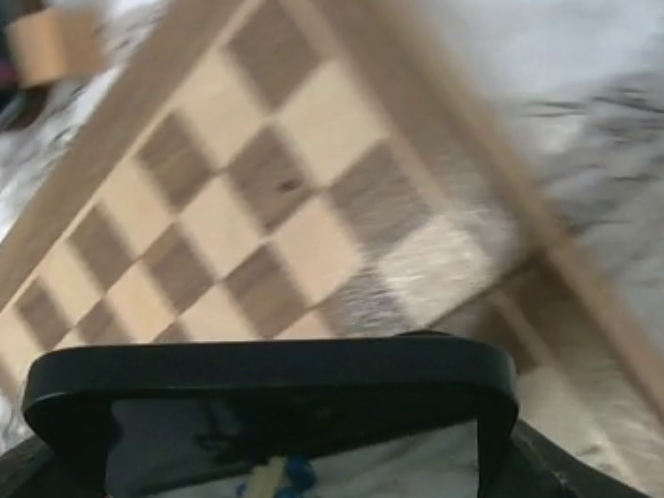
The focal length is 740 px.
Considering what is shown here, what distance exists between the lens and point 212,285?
0.946 ft

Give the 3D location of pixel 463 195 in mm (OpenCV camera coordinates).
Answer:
(39, -16, 226)

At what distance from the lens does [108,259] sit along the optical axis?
0.32m

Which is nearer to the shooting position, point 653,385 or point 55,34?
point 653,385

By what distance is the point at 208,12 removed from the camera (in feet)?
0.85

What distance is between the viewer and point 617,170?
227 millimetres

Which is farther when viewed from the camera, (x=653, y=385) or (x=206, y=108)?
(x=206, y=108)

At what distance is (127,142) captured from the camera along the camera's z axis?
293 mm

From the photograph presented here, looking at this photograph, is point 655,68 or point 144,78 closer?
point 655,68

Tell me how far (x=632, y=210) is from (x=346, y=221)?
89 mm

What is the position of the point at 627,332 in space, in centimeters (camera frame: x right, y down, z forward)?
(8.9, 2.5, 22.2)

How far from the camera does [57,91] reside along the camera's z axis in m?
0.34

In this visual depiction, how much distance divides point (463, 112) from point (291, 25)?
2.46 inches

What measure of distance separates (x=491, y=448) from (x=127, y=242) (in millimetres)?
218

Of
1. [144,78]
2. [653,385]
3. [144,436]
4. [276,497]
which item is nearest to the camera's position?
[144,436]

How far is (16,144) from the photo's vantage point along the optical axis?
36.5cm

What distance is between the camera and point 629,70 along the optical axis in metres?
0.22

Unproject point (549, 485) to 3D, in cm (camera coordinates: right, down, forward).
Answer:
(2.9, 3.2, 9.6)

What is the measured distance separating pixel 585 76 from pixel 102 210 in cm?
19.3

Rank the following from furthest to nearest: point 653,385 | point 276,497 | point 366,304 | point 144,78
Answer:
point 144,78 > point 366,304 > point 653,385 > point 276,497

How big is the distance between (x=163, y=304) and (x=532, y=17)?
0.577ft

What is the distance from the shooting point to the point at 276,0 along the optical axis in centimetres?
24.4

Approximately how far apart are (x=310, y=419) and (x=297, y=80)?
15.7cm
